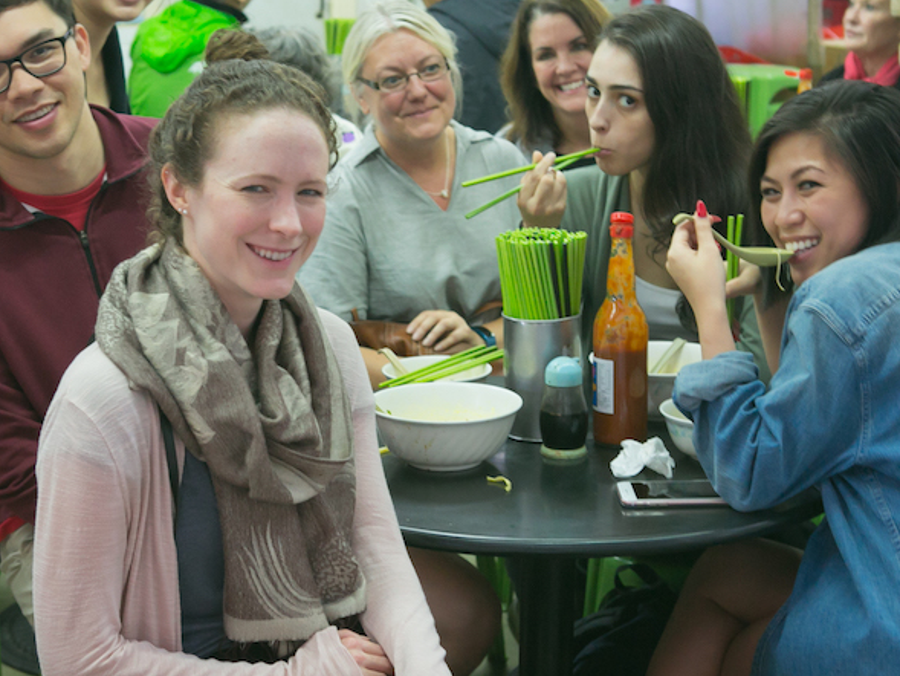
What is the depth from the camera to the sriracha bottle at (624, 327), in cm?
210.9
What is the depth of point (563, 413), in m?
2.080
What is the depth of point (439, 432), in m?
2.053
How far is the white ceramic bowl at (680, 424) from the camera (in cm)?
207.0
